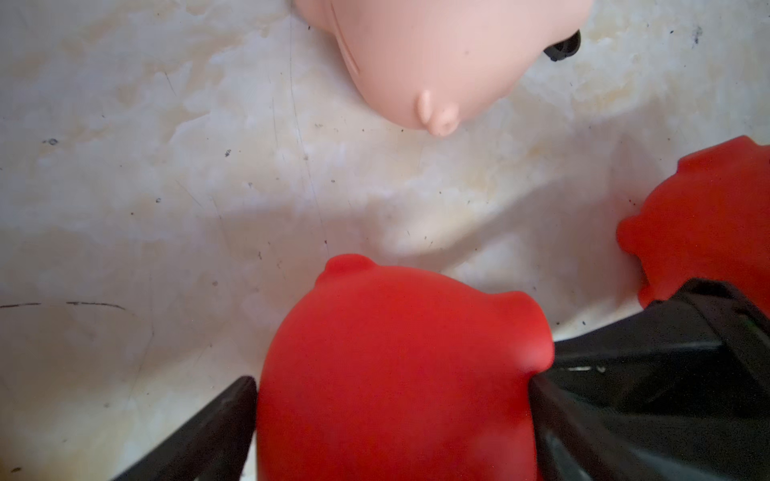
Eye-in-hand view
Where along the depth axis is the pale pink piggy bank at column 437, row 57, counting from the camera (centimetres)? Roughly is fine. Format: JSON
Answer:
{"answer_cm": 10}
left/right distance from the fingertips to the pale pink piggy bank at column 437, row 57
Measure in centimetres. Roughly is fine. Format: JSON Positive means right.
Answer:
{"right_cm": 2}
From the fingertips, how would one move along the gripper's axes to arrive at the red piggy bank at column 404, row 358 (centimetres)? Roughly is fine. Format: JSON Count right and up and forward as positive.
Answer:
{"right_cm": 0, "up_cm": 3, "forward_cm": -1}
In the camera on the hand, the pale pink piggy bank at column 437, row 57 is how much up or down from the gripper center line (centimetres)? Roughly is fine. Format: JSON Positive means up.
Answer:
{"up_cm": 10}
